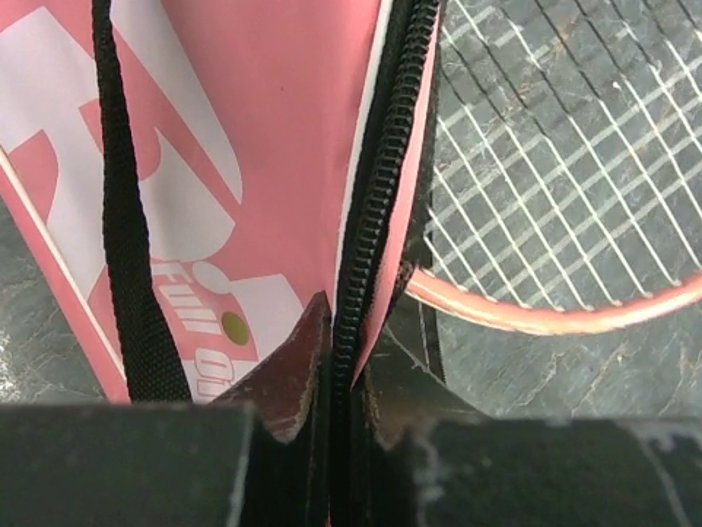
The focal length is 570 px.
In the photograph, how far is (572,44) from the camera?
35.2cm

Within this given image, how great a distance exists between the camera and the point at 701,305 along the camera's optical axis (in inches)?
17.33

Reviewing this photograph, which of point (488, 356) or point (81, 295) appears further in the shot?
point (488, 356)

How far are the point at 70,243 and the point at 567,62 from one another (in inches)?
11.84

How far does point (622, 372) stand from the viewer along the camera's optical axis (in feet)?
1.32

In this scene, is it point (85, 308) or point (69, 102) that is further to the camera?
point (85, 308)

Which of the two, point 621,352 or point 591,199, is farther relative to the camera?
point 621,352

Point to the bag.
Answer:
(254, 69)

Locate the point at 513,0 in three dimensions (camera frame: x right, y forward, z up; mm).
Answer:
(95, 327, 154)

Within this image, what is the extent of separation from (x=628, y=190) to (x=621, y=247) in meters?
0.04

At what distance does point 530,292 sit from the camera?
1.164ft

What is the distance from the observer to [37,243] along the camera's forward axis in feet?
0.73

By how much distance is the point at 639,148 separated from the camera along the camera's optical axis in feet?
1.28

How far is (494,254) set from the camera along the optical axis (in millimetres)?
338

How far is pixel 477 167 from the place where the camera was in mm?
326

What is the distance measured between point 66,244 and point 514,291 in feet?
0.81

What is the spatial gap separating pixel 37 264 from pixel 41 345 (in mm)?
33

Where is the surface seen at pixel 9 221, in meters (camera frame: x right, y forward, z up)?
(-0.134, 0.221, 0.017)
